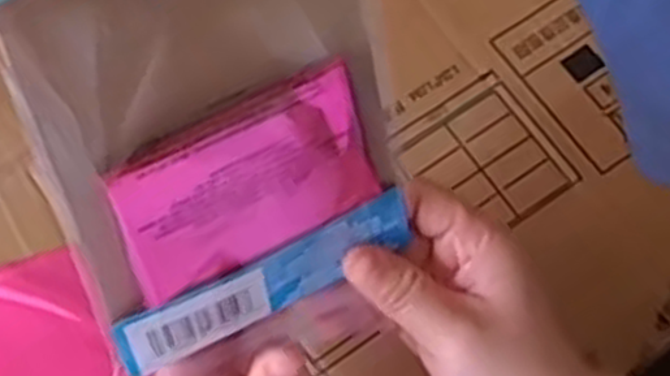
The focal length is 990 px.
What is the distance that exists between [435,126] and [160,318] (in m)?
0.210

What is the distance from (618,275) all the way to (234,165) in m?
0.238

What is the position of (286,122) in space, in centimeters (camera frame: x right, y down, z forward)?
(-1.6, -2.1, 32.4)

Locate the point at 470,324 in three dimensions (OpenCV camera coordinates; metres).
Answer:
(0.049, 0.049, 0.365)

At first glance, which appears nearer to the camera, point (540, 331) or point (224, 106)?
point (224, 106)

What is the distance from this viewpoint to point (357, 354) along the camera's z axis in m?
0.466

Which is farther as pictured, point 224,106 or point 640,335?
point 640,335

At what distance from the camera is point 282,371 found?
0.339 m

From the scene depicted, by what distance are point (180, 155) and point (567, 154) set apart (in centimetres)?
25.6

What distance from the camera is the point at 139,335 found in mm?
342

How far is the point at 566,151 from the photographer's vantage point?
503 millimetres

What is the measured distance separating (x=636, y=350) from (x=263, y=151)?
0.238 m

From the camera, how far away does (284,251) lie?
1.170 ft

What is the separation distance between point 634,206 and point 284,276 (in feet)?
0.713

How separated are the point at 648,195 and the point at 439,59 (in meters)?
0.126

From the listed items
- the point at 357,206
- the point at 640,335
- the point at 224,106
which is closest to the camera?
the point at 224,106

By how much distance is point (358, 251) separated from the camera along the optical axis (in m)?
0.369

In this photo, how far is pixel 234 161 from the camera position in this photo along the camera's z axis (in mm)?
320

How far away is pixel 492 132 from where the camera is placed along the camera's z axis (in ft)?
1.659

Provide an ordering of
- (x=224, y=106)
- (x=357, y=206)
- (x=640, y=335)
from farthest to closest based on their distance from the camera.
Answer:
(x=640, y=335) > (x=357, y=206) > (x=224, y=106)

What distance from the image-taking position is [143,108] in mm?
306

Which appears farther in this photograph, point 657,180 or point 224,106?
point 657,180

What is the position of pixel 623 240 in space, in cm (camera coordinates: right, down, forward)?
(14.2, 2.5, 48.9)
